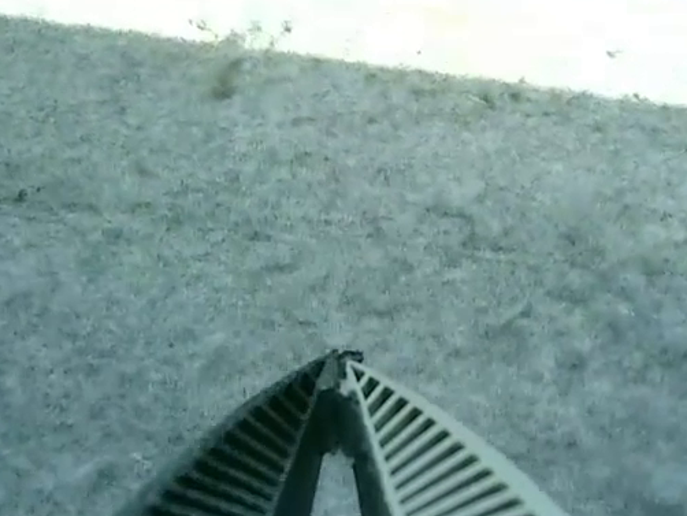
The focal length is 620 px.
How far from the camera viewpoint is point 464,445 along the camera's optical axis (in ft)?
0.317

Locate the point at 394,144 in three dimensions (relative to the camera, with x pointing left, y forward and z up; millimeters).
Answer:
(-22, 268, 49)

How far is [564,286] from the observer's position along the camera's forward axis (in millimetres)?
234

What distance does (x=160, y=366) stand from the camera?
21.5 centimetres

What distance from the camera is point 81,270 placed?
0.234m

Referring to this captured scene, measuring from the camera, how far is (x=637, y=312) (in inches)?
8.99

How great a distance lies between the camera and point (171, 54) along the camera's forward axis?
29.4 cm

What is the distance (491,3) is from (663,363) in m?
0.202

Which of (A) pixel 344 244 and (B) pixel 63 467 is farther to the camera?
(A) pixel 344 244

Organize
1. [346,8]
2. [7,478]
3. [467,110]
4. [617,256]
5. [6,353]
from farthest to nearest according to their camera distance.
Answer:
[346,8] > [467,110] > [617,256] > [6,353] > [7,478]

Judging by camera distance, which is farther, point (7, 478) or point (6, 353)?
point (6, 353)

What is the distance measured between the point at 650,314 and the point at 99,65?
0.258 m

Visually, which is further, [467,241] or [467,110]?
[467,110]

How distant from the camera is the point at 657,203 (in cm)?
25.5

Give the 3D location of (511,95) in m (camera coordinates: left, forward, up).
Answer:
(-0.078, 0.286, 0.076)

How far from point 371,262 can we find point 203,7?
165 mm

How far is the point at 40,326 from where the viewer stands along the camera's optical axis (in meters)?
0.222

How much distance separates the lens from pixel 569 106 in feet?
0.930

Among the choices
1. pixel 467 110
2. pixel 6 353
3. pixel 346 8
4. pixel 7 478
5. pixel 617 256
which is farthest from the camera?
pixel 346 8

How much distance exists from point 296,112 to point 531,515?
225 mm

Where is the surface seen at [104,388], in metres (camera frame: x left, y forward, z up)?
(0.080, 0.210, -0.044)

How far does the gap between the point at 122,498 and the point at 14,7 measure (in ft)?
0.797

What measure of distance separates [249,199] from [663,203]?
17.3cm
